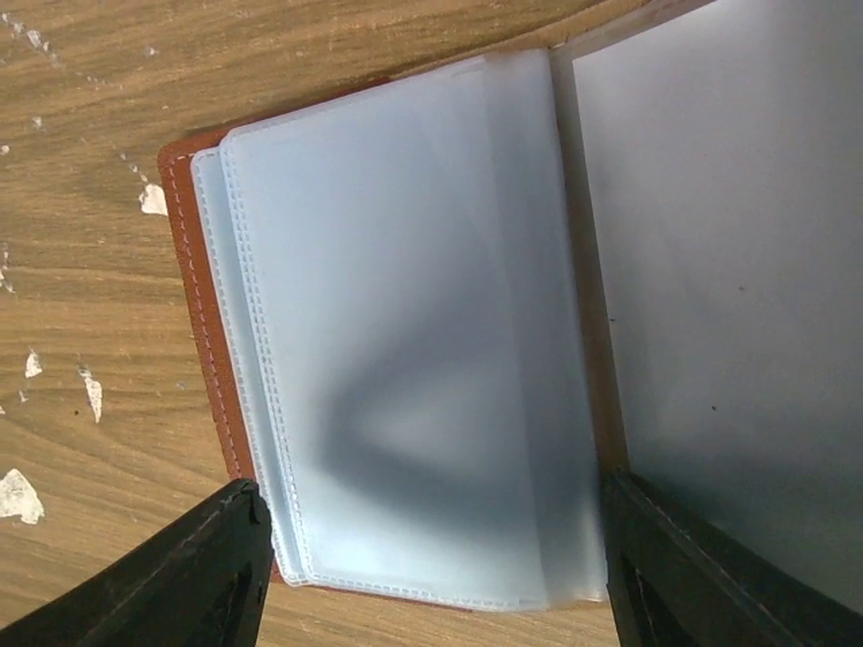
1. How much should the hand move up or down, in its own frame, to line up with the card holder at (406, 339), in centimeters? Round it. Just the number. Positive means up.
3
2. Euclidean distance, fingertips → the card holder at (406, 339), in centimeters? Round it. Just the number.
3
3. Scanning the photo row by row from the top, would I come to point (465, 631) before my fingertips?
no
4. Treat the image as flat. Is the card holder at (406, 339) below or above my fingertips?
above
